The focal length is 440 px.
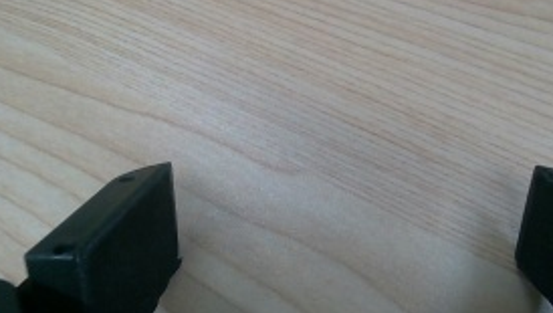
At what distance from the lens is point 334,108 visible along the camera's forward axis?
0.396ft

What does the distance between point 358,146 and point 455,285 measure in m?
0.041

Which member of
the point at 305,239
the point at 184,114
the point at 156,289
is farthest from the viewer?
the point at 184,114

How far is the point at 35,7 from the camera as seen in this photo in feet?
0.481

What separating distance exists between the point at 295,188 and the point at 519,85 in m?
0.071

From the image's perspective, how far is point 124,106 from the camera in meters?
0.125

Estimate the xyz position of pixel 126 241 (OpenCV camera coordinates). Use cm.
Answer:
(-2.3, 1.3, 6.8)

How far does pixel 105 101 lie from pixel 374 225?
0.081 m

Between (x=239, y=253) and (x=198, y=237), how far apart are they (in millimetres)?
11

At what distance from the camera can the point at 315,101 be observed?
122 millimetres

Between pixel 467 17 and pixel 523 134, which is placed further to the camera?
pixel 467 17

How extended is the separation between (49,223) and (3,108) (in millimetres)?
41

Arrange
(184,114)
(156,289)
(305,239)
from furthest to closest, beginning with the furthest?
(184,114) > (305,239) > (156,289)

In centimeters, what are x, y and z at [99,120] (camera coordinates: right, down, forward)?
(-4.8, -1.0, 12.3)

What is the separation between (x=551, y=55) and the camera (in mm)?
125

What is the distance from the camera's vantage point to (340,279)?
9.7 cm

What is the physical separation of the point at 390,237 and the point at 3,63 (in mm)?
122

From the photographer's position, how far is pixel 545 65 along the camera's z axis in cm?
12.4

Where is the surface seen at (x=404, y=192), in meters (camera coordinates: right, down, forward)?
(0.032, 0.009, 0.107)

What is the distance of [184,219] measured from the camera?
107 mm

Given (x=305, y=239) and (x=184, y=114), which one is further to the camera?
(x=184, y=114)

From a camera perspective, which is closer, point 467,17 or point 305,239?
point 305,239

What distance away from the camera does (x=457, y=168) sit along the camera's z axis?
10.9 centimetres
